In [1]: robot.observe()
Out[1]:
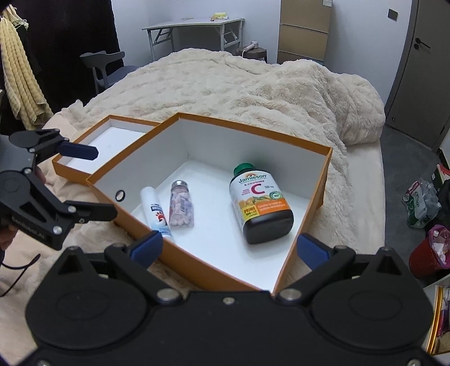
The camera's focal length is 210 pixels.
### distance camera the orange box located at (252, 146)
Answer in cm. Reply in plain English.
The orange box located at (252, 146) lies at roughly 33.5 centimetres from the camera.

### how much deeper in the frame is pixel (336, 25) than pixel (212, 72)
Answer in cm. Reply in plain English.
From the viewpoint, pixel (336, 25) is farther than pixel (212, 72) by approximately 17.0 centimetres.

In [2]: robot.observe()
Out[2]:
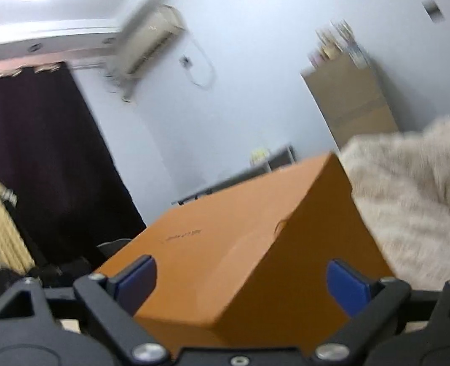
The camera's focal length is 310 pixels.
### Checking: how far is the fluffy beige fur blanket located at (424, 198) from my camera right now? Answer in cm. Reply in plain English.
The camera is separated from the fluffy beige fur blanket located at (424, 198) by 55.7 centimetres.

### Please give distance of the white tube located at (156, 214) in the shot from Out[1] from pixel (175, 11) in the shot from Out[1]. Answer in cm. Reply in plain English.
Measured in 3D, the distance from the white tube located at (156, 214) in the shot from Out[1] to pixel (175, 11) in the shot from Out[1] is 257.5 centimetres.

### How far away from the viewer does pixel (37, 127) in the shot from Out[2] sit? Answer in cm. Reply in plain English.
The depth at pixel (37, 127) in the shot from Out[2] is 212.7 centimetres.

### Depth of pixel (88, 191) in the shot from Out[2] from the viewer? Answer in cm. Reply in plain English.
The photo places pixel (88, 191) in the shot from Out[2] at a depth of 231.1 centimetres.

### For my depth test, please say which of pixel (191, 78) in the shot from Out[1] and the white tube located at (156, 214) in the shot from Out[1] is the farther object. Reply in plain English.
Of pixel (191, 78) in the shot from Out[1] and the white tube located at (156, 214) in the shot from Out[1], the one farther from the camera is pixel (191, 78) in the shot from Out[1].

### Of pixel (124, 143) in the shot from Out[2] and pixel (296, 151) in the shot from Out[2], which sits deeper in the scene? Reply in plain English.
Depth comparison of pixel (124, 143) in the shot from Out[2] and pixel (296, 151) in the shot from Out[2]: the farther is pixel (124, 143) in the shot from Out[2].

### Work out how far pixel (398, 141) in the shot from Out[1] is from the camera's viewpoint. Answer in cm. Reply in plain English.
Seen from the camera, pixel (398, 141) in the shot from Out[1] lies at a depth of 149.6 centimetres.

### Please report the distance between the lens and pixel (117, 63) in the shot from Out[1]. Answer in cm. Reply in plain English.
Pixel (117, 63) in the shot from Out[1] is at a depth of 177.8 centimetres.

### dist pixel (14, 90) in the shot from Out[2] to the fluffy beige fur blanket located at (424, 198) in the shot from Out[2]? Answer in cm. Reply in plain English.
A string stretched from pixel (14, 90) in the shot from Out[2] to the fluffy beige fur blanket located at (424, 198) in the shot from Out[2] would measure 273.8 centimetres.

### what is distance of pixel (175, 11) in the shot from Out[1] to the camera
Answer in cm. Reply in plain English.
The depth at pixel (175, 11) in the shot from Out[1] is 176.4 centimetres.

